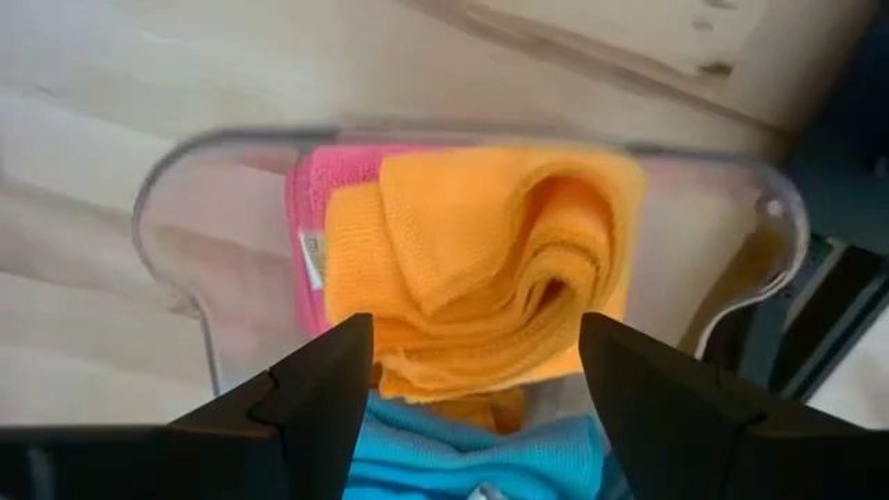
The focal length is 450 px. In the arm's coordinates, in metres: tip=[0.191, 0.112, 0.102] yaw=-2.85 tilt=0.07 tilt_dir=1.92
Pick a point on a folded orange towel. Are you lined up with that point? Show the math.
Folded orange towel: pixel (485, 264)
Spot straight below the gripper: (468, 218)
Error right in the image ≈ 0.007 m
Error up in the image ≈ -0.018 m
Image right, in the arm's axes = (cos(yaw), sin(yaw)) = (cos(-2.85), sin(-2.85)) = (-0.958, -0.287)
Image up, in the arm's axes = (-sin(yaw), cos(yaw)) = (0.287, -0.958)
Move = error right × image right + error up × image up = 0.007 × (-0.958, -0.287) + (-0.018) × (0.287, -0.958) = (-0.012, 0.015) m
New position = tip + move = (0.191, 0.112) + (-0.012, 0.015) = (0.179, 0.127) m
Distance to move = √((-0.012)² + 0.015²) = 0.019 m
Lined up (within 0.02 m)? 0.019 < 0.02, so yes
